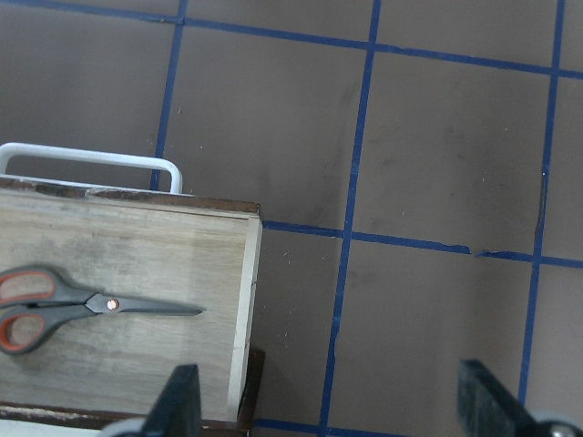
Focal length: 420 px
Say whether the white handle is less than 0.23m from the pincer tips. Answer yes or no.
no

